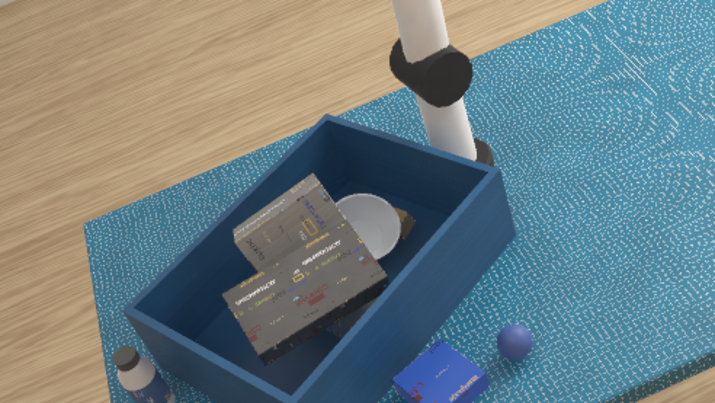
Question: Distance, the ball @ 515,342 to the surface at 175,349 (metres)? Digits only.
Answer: 0.4

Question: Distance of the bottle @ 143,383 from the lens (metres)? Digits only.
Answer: 1.2

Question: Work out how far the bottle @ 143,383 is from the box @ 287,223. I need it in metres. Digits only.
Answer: 0.3

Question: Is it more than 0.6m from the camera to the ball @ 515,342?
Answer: Yes.

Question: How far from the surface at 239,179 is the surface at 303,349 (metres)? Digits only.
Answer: 0.4

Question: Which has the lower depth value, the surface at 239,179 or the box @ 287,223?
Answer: box @ 287,223

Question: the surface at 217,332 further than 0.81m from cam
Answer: Yes.

